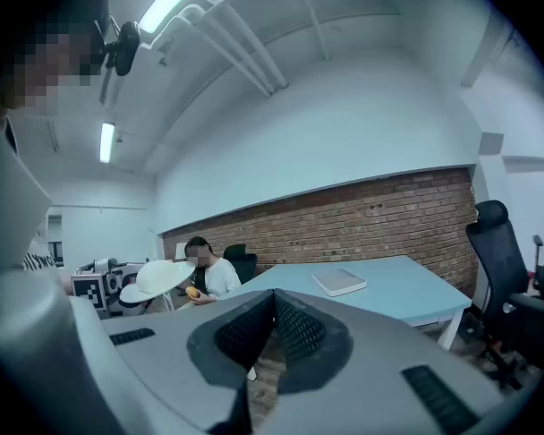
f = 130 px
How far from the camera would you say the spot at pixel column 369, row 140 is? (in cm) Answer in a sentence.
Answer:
The spot at pixel column 369, row 140 has a depth from the camera of 88.4 centimetres.
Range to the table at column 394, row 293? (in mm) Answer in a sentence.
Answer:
The depth of the table at column 394, row 293 is 426 millimetres.
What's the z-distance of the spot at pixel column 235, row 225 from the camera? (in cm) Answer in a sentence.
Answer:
In this image, the depth of the spot at pixel column 235, row 225 is roughly 172.8 centimetres.
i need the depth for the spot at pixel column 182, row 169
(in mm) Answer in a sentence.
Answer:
The spot at pixel column 182, row 169 sits 2249 millimetres from the camera.
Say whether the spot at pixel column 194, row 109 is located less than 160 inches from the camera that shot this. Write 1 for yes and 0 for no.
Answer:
1
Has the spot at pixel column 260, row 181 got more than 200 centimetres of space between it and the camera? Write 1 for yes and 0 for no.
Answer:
0
